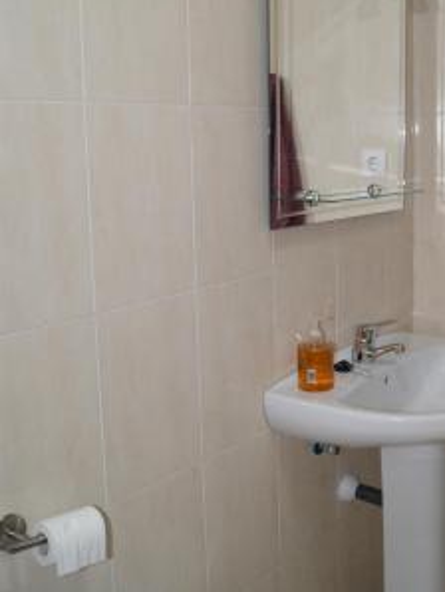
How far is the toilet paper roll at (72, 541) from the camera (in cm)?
127.9
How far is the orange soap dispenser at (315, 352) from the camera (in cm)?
188.0
